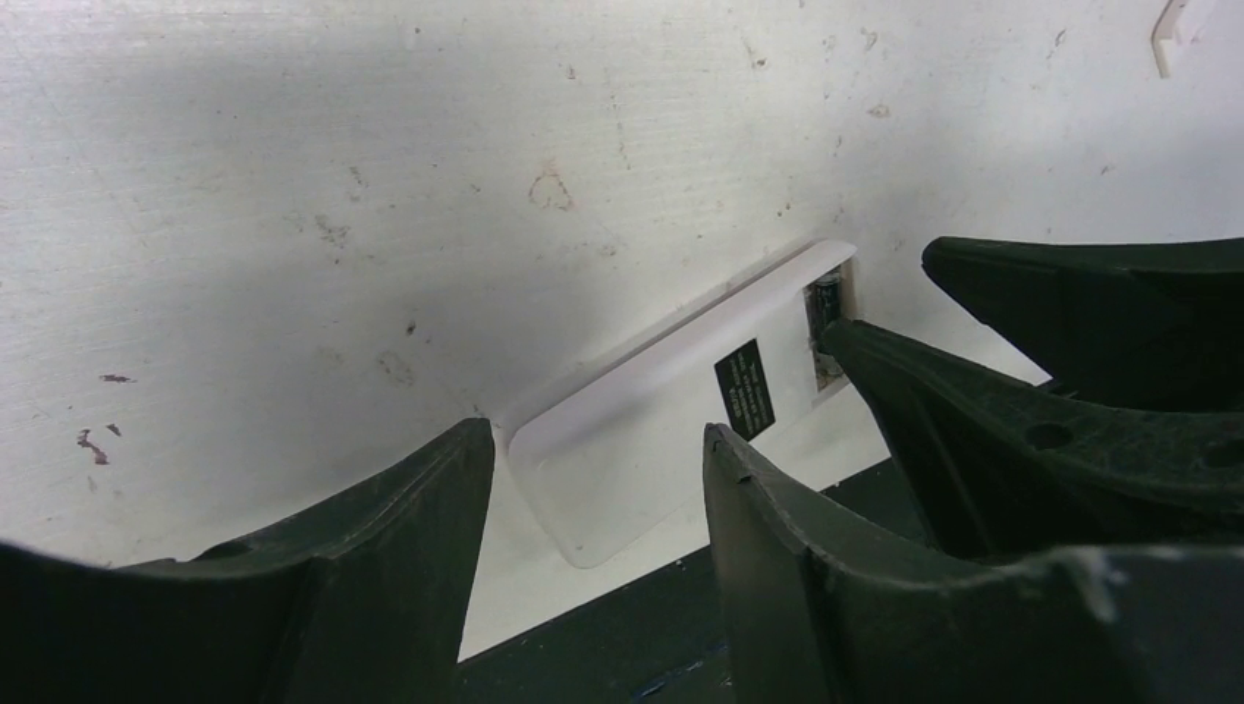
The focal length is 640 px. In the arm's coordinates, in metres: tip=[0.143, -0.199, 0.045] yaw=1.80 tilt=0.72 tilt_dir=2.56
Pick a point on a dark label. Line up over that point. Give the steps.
Dark label: at (740, 370)
Spot straight below the gripper: (529, 373)
Offset right in the image ≈ 0.061 m
Offset up in the image ≈ -0.006 m
Image right, in the arm's axes = (cos(yaw), sin(yaw)) = (cos(1.80), sin(1.80)) = (-0.227, 0.974)
Image up, in the arm's axes = (-sin(yaw), cos(yaw)) = (-0.974, -0.227)
Move = offset right · image right + offset up · image up = 0.061 · (-0.227, 0.974) + (-0.006) · (-0.974, -0.227) = (-0.008, 0.061) m
Target = tip + move = (0.143, -0.199) + (-0.008, 0.061) = (0.135, -0.138) m
Distance to move = √((-0.008)² + 0.061²) = 0.062 m
Lined up before moving (within 0.02 m)? 0.062 ≥ 0.02, so no
